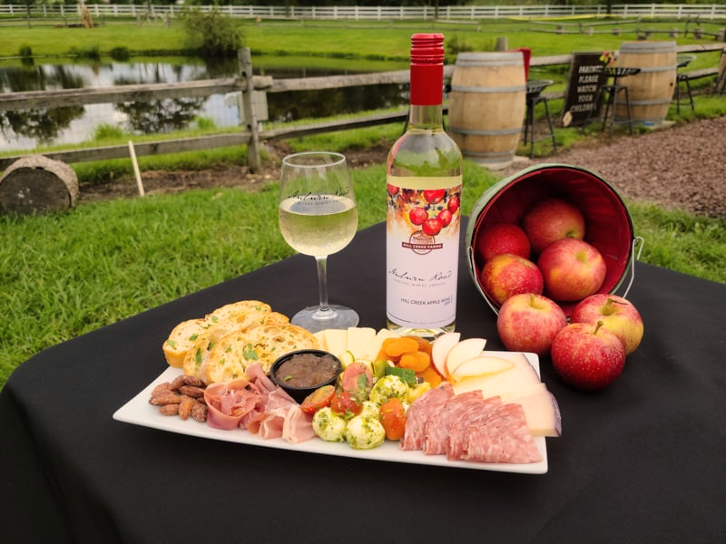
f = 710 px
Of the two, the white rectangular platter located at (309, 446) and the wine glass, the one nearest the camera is the white rectangular platter.
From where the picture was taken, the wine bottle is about 0.653m away.
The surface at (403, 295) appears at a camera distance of 0.687m.
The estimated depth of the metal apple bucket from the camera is 0.825m.
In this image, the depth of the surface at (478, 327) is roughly 0.776m.
